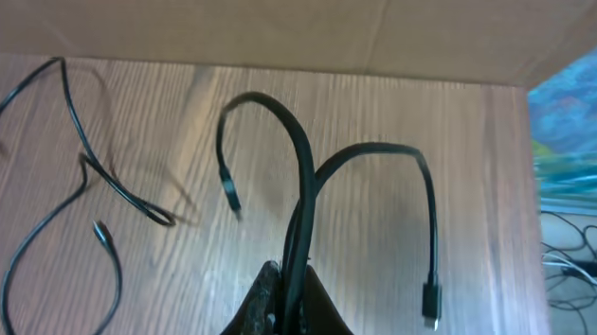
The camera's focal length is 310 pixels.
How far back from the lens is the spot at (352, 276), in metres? 0.330
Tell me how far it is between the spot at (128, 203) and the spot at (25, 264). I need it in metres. 0.132
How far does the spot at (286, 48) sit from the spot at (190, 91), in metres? 0.138
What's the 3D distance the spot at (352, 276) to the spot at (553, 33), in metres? 0.314
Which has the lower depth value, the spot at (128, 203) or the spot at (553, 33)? spot at (553, 33)
